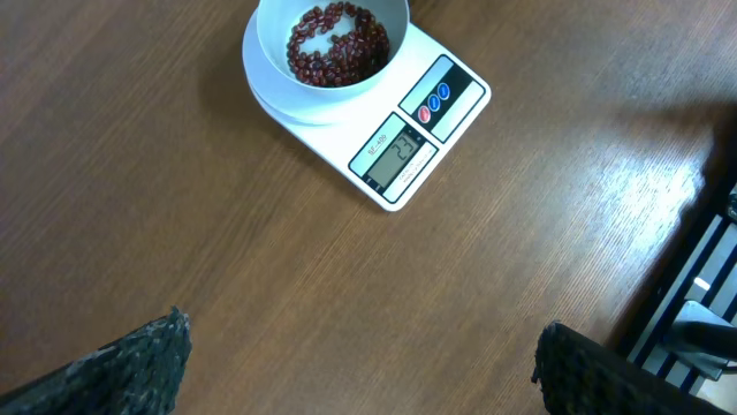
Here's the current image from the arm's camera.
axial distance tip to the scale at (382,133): 27 centimetres
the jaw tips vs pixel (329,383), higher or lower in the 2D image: higher
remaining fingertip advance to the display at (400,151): 26 centimetres
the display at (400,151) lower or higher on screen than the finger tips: higher
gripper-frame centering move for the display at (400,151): right: 3 centimetres and down: 3 centimetres
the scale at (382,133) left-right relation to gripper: right
